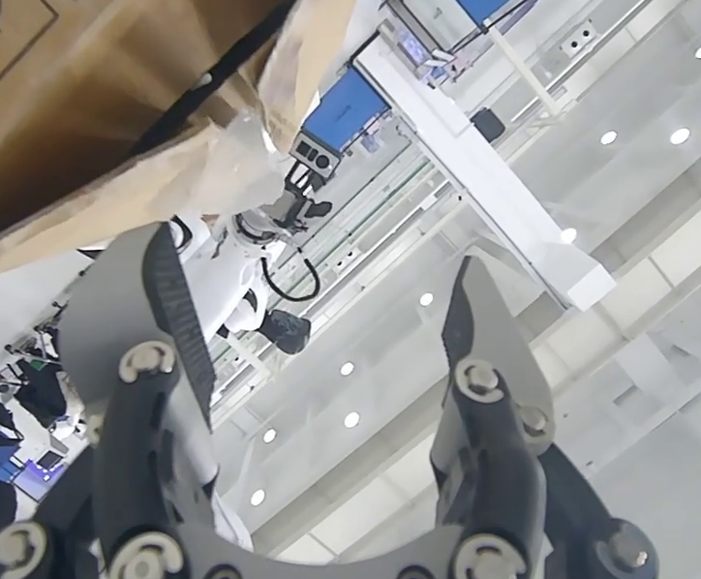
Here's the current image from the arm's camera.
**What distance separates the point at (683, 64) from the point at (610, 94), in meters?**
0.819m

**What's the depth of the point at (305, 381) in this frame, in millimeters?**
7058mm

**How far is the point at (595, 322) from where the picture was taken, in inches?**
213.5in

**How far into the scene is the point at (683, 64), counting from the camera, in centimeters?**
522.4cm

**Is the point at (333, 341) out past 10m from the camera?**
no

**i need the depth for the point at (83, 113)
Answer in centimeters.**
14.6cm

